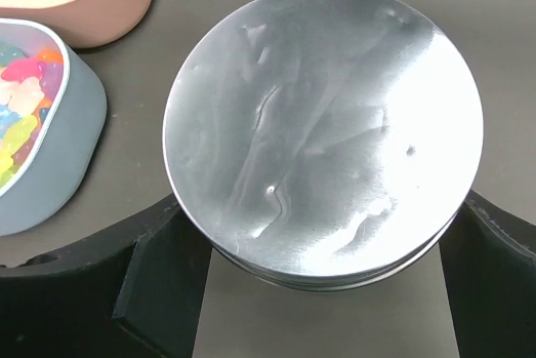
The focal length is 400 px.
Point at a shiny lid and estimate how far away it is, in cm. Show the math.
Location: (323, 122)
Endpoints: (213, 242), (431, 24)
Size in the image = √((431 - 213)² + (242 - 24)²) = 308 px
Actual size ≈ 8.1 cm
Distance from the camera = focal length · actual size / size in the image = 400 · 8.1 / 308 = 10.5 cm
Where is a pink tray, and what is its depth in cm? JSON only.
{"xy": [90, 20], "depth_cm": 21.8}
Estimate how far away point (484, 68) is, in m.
0.222
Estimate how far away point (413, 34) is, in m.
0.111
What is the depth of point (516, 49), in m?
0.226
